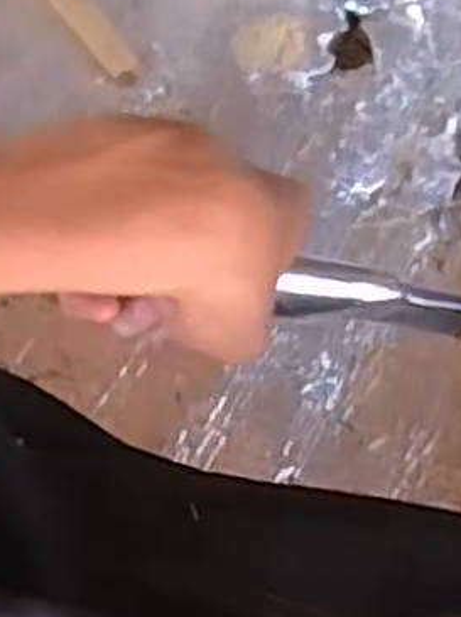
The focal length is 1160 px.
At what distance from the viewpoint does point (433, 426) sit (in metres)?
0.639

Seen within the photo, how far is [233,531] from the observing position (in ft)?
1.686

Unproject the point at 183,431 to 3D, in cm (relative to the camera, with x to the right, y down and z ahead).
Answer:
(-2.5, 6.6, 61.6)

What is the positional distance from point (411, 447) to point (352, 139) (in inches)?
7.36

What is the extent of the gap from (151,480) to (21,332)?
0.501 feet

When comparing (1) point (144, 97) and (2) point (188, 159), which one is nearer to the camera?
(2) point (188, 159)

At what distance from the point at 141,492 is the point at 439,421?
19.7 cm

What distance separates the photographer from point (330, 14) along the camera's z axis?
2.384 ft

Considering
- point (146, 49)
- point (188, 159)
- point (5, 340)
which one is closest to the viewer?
point (188, 159)

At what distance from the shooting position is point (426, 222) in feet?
2.242

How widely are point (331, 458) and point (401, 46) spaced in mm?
264

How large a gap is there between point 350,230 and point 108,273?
33.8 cm

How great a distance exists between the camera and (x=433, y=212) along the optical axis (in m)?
0.687

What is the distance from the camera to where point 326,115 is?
27.48 inches

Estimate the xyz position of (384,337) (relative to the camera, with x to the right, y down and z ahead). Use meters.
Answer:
(0.086, 0.016, 0.659)

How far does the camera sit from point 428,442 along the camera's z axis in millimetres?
635

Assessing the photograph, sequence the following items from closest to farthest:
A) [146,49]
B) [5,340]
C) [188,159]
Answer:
[188,159] < [5,340] < [146,49]

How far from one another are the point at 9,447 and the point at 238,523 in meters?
0.108

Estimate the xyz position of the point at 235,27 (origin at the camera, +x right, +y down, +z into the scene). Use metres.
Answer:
(0.003, -0.173, 0.717)

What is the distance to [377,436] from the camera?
24.91 inches

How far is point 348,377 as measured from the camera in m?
0.646

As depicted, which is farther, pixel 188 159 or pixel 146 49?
pixel 146 49
